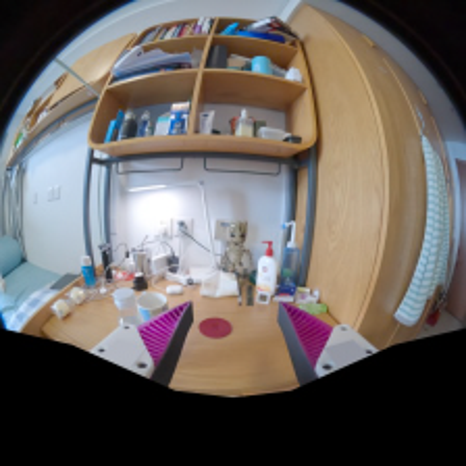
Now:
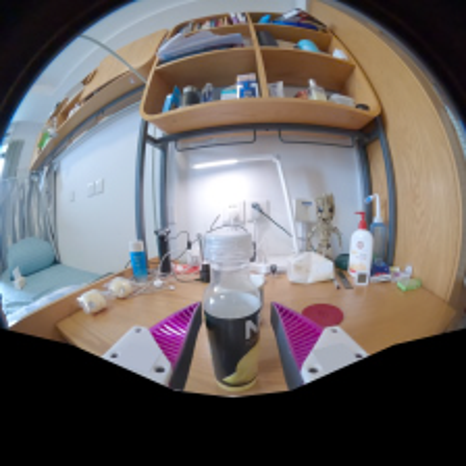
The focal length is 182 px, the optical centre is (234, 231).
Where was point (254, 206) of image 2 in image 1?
[180, 224]
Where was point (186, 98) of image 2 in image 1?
[124, 128]
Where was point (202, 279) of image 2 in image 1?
[135, 288]
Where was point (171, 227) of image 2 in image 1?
[113, 238]
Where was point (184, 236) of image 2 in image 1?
[122, 248]
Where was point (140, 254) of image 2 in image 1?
[89, 267]
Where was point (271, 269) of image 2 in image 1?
[188, 282]
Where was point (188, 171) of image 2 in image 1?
[127, 188]
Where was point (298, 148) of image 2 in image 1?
[226, 171]
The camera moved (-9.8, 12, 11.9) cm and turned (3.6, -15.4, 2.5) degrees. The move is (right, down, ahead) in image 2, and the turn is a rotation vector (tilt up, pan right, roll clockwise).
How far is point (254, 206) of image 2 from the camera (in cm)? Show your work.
Same point in image 1: (180, 224)
Lens distortion: small
Without the rotation = (180, 224) rotated by (-3.6, 15.4, -2.5) degrees = (230, 237)
Shift in y = 237 − 206 = 31 px
Pixels from centre = 237 − 231 = 6 px
Depth = (focal length × move down − pixels from centre × move ahead) / shift = (182 × 12 − 6 × 11.9) / 31 = (2184 − 71.4) / 31 = 2112.6 / 31 = 68.1 cm
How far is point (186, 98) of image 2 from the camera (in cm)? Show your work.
Same point in image 1: (124, 128)
Lens distortion: too large to triangulate
Depth by eye ≈ 46.5 cm
